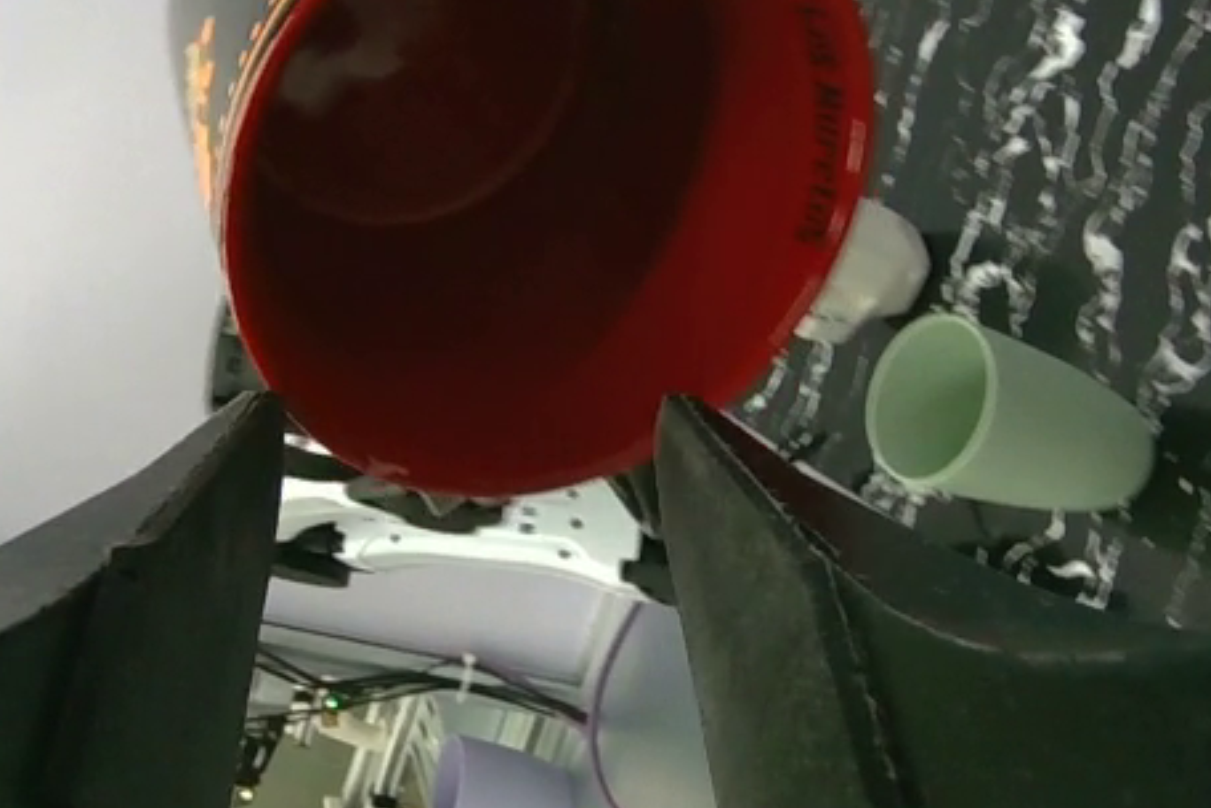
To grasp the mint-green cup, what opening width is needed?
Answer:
7.2cm
